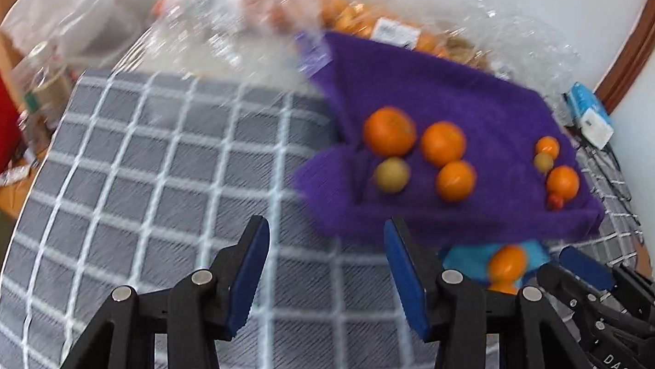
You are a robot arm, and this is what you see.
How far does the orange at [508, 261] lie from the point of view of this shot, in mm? 168 mm, roughly.
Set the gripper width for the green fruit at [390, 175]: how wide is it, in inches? Maybe 1.1 in.
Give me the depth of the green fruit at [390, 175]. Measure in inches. Approximately 7.7 in.
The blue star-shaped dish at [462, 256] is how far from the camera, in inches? 7.5 in.
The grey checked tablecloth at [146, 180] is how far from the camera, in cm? 17.1 cm, roughly.
